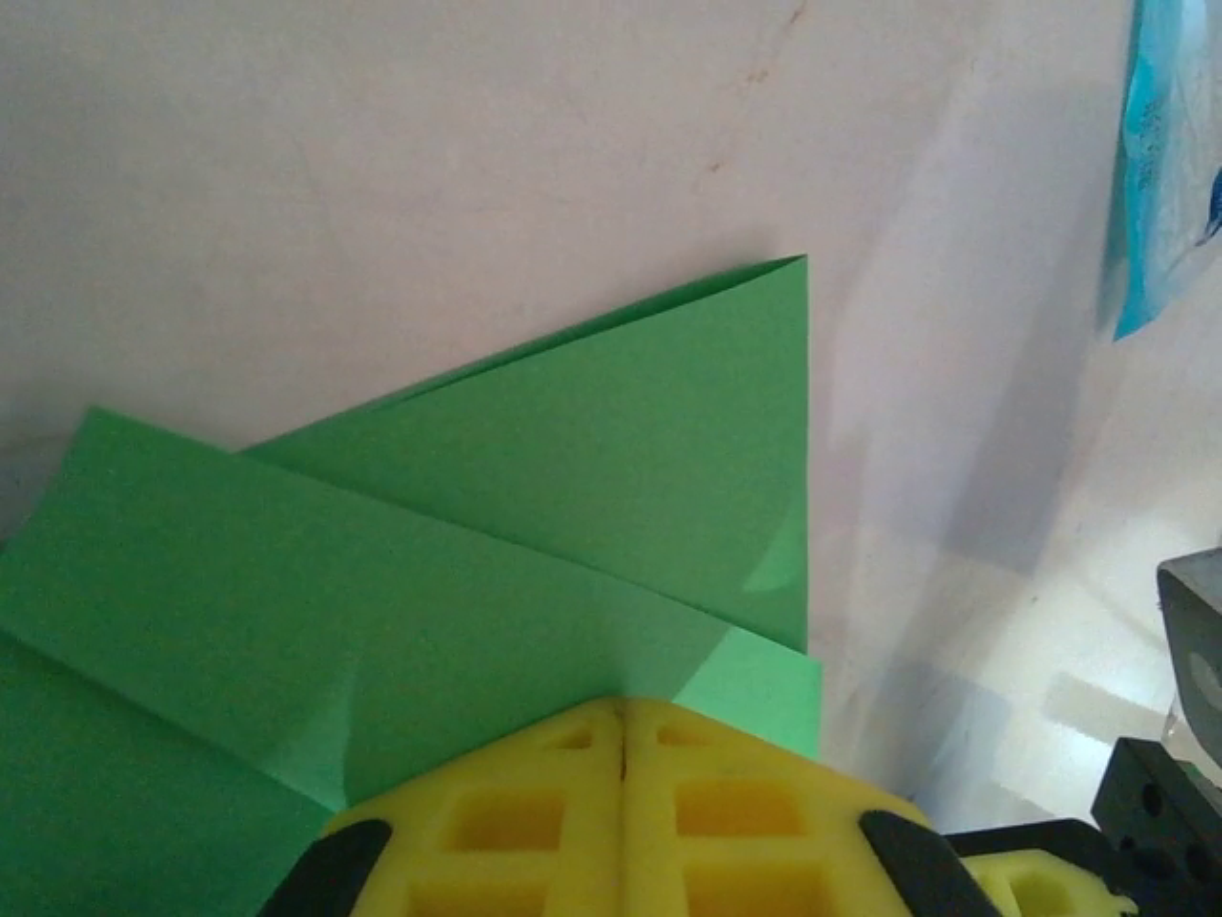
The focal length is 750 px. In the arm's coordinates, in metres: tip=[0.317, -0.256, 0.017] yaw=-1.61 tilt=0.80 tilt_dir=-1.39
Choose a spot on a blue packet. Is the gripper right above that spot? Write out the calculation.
Blue packet: pixel (1173, 109)
Going straight down, the gripper lands at: (613, 730)
Gap right in the image ≈ 0.180 m
Gap up in the image ≈ 0.087 m
Image right, in the arm's axes = (cos(yaw), sin(yaw)) = (cos(-1.61), sin(-1.61)) = (-0.039, -0.999)
Image up, in the arm's axes = (-sin(yaw), cos(yaw)) = (0.999, -0.039)
Move = gap right × image right + gap up × image up = 0.180 × (-0.039, -0.999) + 0.087 × (0.999, -0.039) = (0.080, -0.183) m
New position = tip + move = (0.317, -0.256) + (0.080, -0.183) = (0.397, -0.439) m
Length of the move = √(0.080² + (-0.183)²) = 0.200 m
Lined up (within 0.02 m)? 0.200 ≥ 0.02, so no
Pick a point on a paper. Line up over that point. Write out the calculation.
Paper: pixel (634, 453)
Going straight down, the gripper lands at: (613, 730)
Gap right in the image ≈ 0.003 m
Gap up in the image ≈ 0.037 m
Image right, in the arm's axes = (cos(yaw), sin(yaw)) = (cos(-1.61), sin(-1.61)) = (-0.039, -0.999)
Image up, in the arm's axes = (-sin(yaw), cos(yaw)) = (0.999, -0.039)
Move = gap right × image right + gap up × image up = 0.003 × (-0.039, -0.999) + 0.037 × (0.999, -0.039) = (0.037, -0.004) m
New position = tip + move = (0.317, -0.256) + (0.037, -0.004) = (0.354, -0.260) m
Length of the move = √(0.037² + (-0.004)²) = 0.037 m
Lined up to begin with (within 0.02 m)? 0.037 ≥ 0.02, so no
